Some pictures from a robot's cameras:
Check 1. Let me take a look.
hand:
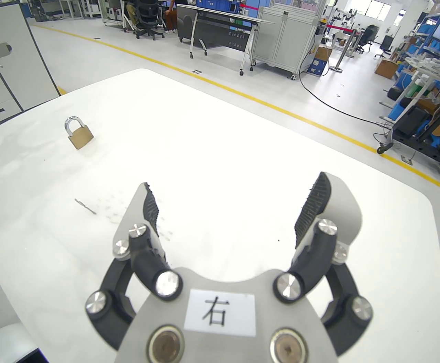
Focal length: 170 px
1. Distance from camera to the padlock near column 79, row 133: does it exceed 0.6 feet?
yep
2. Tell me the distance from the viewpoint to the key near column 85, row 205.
I'd estimate 0.8 feet.
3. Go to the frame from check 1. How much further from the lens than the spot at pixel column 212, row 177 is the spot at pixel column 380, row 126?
by 5.8 feet
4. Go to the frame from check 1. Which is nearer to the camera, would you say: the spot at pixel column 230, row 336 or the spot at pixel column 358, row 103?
The spot at pixel column 230, row 336 is the nearer one.
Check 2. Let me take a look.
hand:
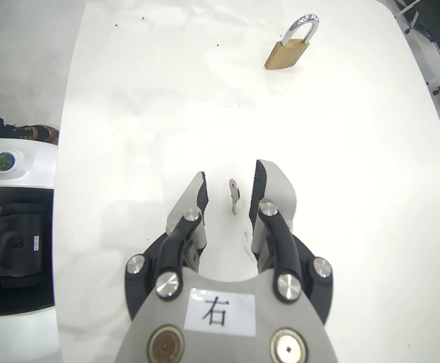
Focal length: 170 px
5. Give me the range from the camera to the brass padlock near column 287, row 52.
0.6 feet.
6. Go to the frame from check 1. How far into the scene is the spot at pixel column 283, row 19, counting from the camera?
I'd estimate 8.0 feet.
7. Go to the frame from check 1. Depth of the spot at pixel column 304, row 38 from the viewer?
The depth is 8.1 feet.
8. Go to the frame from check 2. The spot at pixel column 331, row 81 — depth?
I'd say 0.7 feet.
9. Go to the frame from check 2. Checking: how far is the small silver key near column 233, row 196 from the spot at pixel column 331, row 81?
0.7 feet or so.
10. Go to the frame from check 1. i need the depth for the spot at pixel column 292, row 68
Maybe 9.1 feet.
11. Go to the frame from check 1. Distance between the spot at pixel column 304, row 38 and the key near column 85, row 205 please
It comes to 11.1 feet.
